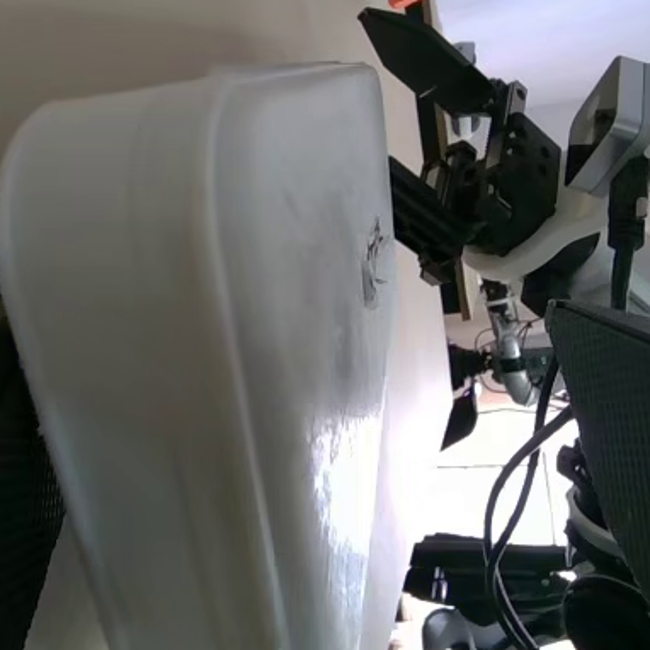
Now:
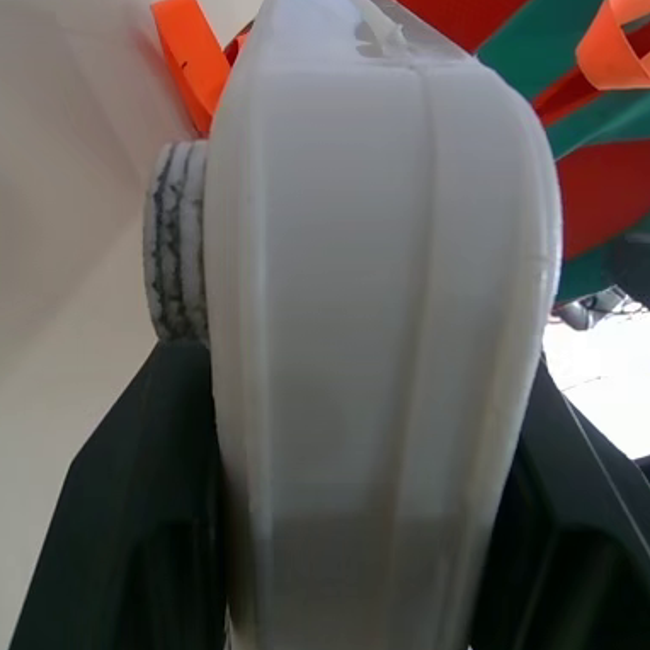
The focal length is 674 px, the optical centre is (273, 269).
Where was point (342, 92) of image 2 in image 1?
moved
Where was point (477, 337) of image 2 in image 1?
moved
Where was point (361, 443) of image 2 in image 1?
moved
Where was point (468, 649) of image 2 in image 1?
on the gripper
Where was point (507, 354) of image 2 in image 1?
moved
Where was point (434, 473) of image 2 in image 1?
moved
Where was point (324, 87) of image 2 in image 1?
moved
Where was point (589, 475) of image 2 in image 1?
on the gripper
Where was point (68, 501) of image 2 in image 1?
on the gripper
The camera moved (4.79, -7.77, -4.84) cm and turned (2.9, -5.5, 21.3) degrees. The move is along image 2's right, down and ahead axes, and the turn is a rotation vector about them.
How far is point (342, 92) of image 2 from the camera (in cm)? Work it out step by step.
Match in image 1: it moved, so can't triangulate
Depth: about 6.0 cm
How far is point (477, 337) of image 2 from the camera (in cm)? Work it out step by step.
Match in image 1: it moved, so can't triangulate
Depth: about 5.6 cm
